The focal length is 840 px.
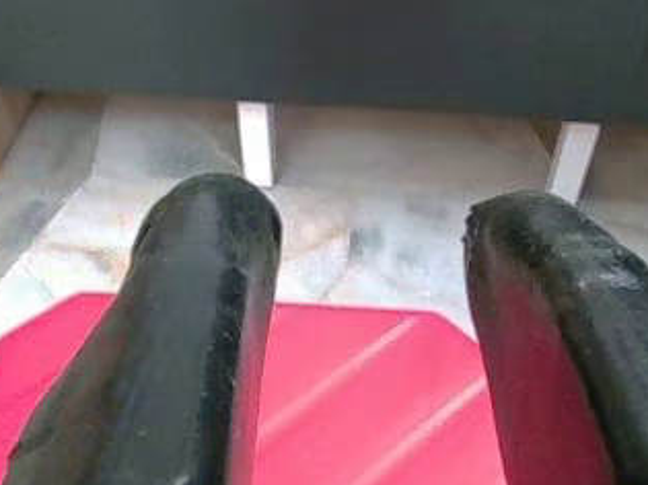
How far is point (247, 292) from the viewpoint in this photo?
0.241ft

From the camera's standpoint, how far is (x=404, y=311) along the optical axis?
1.366 ft

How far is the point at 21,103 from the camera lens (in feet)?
3.897

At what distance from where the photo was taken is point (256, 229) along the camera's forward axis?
84mm

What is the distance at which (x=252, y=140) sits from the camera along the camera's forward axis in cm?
106.6

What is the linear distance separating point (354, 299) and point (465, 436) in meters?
0.635

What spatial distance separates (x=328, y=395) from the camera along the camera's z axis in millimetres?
378

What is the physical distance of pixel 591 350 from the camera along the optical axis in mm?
66

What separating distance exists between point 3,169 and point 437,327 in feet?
2.976

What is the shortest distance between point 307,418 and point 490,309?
0.943 feet

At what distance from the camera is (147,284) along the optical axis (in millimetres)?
71

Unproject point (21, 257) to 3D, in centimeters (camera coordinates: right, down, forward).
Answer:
(-38.7, 2.0, 104.0)

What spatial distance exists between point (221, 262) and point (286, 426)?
30.4 centimetres

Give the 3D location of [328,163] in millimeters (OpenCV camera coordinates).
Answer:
(2, -113, 1167)

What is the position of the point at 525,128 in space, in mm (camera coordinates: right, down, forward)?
(294, -168, 1204)

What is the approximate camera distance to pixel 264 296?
8.0 centimetres

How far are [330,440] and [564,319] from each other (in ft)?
0.999
